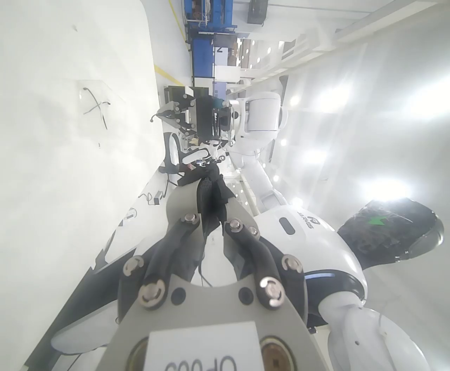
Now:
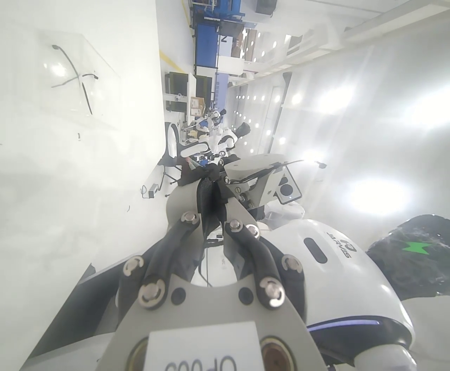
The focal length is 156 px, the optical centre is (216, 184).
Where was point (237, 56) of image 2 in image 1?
[234, 64]
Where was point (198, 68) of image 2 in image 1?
[196, 79]
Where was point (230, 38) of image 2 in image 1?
[225, 48]
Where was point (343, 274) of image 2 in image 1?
[306, 241]
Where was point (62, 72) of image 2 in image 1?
[88, 104]
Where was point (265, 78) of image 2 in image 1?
[262, 83]
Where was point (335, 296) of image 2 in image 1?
[298, 258]
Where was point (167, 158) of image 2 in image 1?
[170, 166]
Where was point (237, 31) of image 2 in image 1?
[231, 42]
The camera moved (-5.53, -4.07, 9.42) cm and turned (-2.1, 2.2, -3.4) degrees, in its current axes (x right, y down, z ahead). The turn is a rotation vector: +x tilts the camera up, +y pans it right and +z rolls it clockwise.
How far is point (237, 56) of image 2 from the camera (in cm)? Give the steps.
In image 1: (234, 64)
Lens distortion: small
With the camera's turn undone = (234, 64) rotated by (2.1, -2.2, 3.4) degrees = (236, 56)
Parallax in x = 236 − 237 = -1 px, too small to triangulate
Depth ≈ 529.4 cm
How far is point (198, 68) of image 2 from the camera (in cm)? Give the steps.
In image 1: (196, 79)
Lens distortion: small
With the camera's turn undone = (196, 79) rotated by (2.1, -2.2, 3.4) degrees = (196, 69)
Parallax in x = 196 − 198 = -2 px, too small to triangulate
Depth ≈ 474.1 cm
